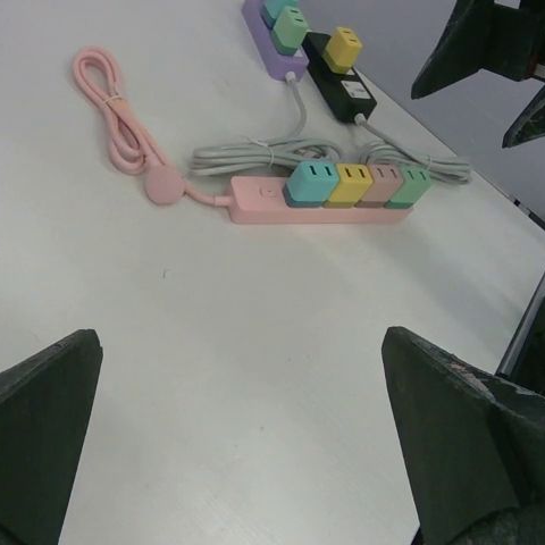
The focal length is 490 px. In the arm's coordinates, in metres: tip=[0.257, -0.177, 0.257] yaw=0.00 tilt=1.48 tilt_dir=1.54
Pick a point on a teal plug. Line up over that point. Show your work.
Teal plug: at (315, 178)
Going straight down, the gripper lands at: (136, 489)
Error right in the picture ≈ 0.130 m
Error up in the picture ≈ 0.276 m
Picture right, in the arm's axes = (cos(yaw), sin(yaw)) = (cos(0.00), sin(0.00)) = (1.000, 0.000)
Picture up, in the arm's axes = (-sin(yaw), cos(yaw)) = (0.000, 1.000)
Move = error right × picture right + error up × picture up = 0.130 × (1.000, 0.000) + 0.276 × (0.000, 1.000) = (0.130, 0.276) m
New position = tip + move = (0.257, -0.177) + (0.130, 0.276) = (0.387, 0.099) m
Length of the move = √(0.130² + 0.276²) = 0.305 m
Lined up already (within 0.02 m)? 0.305 ≥ 0.02, so no
